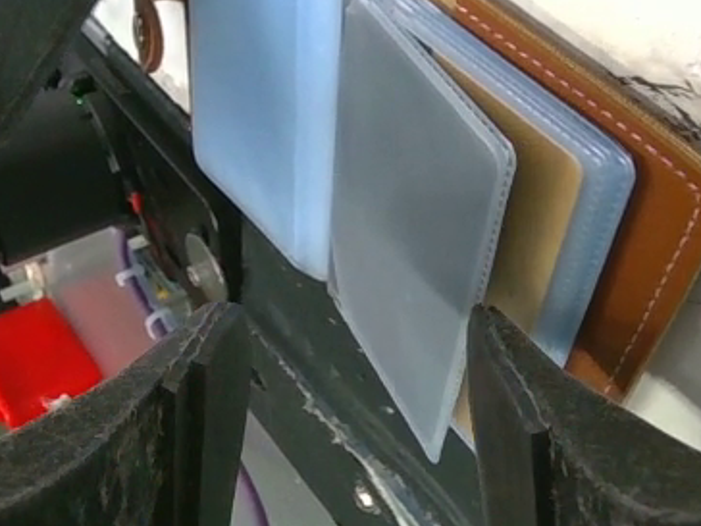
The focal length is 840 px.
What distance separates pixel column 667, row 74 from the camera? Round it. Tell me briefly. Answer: Pixel column 667, row 74 lies at roughly 12cm from the camera.
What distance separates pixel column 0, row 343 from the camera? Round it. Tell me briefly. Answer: Pixel column 0, row 343 lies at roughly 70cm from the camera.
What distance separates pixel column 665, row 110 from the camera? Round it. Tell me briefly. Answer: Pixel column 665, row 110 lies at roughly 12cm from the camera.
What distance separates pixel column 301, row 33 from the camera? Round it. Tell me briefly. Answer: Pixel column 301, row 33 lies at roughly 17cm from the camera.
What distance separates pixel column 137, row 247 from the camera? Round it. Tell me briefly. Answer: Pixel column 137, row 247 lies at roughly 43cm from the camera.
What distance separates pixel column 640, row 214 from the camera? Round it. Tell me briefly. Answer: Pixel column 640, row 214 lies at roughly 13cm from the camera.
